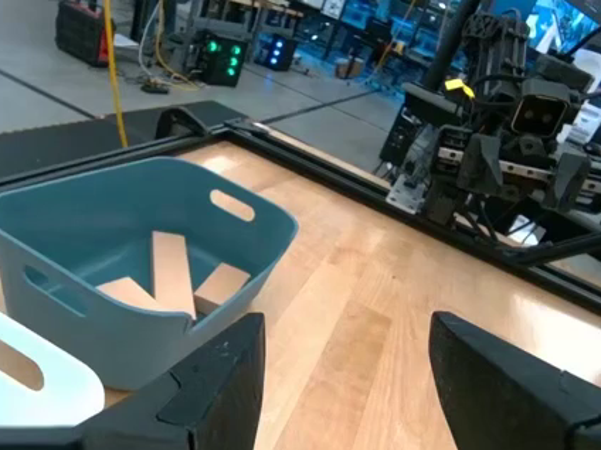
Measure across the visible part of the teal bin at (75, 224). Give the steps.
Physical span ≈ 21.1 cm
Opposite edges: (5, 305), (293, 239)
Apparent span = √((293 - 5)² + (305 - 239)²) = 295 px
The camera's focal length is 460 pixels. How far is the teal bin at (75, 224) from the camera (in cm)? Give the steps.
Distance from the camera = focal length × physical span / apparent span = 460 × 21.1 / 295 = 32.9 cm
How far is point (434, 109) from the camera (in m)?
1.021
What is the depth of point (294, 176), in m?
0.730
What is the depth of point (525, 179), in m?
0.491
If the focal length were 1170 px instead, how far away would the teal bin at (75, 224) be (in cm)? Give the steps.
Distance from the camera = focal length × physical span / apparent span = 1170 × 21.1 / 295 = 83.7 cm
